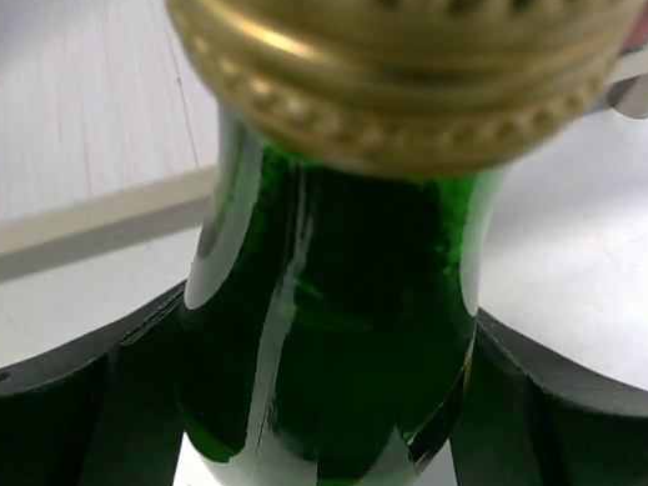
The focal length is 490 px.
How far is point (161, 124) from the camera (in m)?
0.167
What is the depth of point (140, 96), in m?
0.172
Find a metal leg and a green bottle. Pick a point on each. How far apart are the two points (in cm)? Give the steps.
Metal leg: at (636, 98), depth ~ 23.5 cm
Green bottle: at (331, 307), depth ~ 7.4 cm
Gap in the image plane ~ 16.5 cm
Depth gap = 23.5 - 7.4 = 16.1 cm
Straight-line distance = sqrt(gap in the image plane**2 + depth gap**2) = sqrt(16.5**2 + 16.1**2) = 23.1 cm
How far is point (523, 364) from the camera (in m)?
0.086
